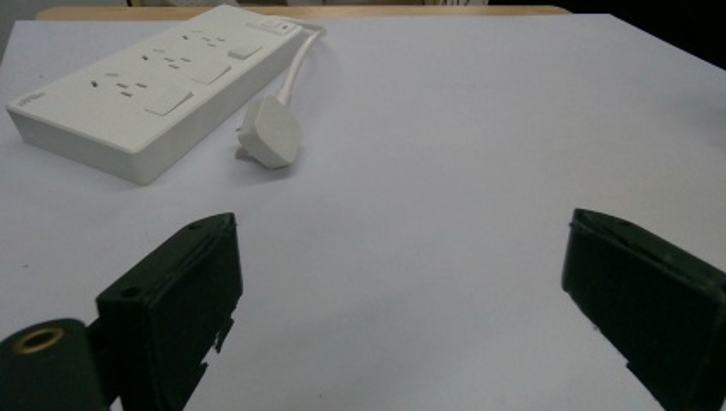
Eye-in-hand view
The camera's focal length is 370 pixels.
Query: Which side of the power strip, right or left in the camera view, faces away from the plug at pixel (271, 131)?
Result: Left.
Query: If the power strip were pushed directly away from the centre of the photo, which way would it move in the image, right or left?
Result: Left.
